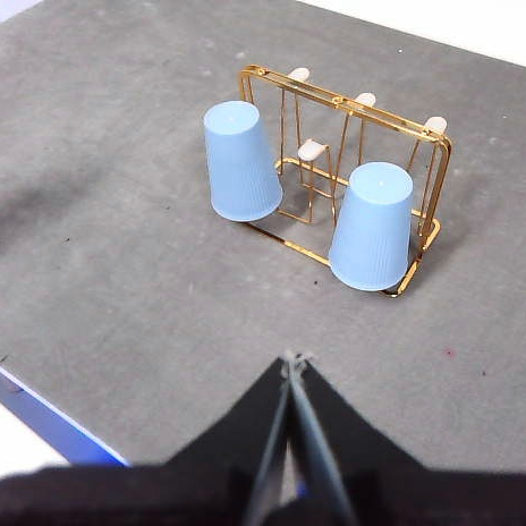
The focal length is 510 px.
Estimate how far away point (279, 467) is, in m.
0.11
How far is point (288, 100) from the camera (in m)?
0.76
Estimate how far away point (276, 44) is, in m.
0.84
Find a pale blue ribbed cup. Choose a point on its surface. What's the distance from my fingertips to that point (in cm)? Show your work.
Where the fingertips would meet: at (295, 368), depth: about 13.4 cm
Pale blue ribbed cup: at (243, 175), depth: about 51.7 cm
Forward = object depth - fingertip depth = 51.7 - 13.4 = 38.3 cm
Right of the fingertips: about -5.3 cm
Down from the fingertips: about -12.2 cm
Straight-line distance = sqrt(forward^2 + right^2 + down^2) = sqrt(38.3^2 + (-5.3)^2 + (-12.2)^2) = 40.5 cm
